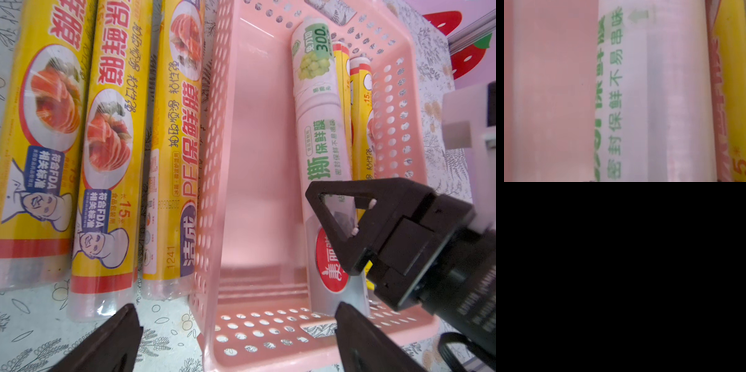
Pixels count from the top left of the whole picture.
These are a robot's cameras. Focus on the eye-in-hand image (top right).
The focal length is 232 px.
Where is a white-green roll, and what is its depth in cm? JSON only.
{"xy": [647, 43], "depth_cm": 8.8}
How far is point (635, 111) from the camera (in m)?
0.084
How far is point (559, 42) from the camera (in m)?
0.170
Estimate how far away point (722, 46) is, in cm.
10.3
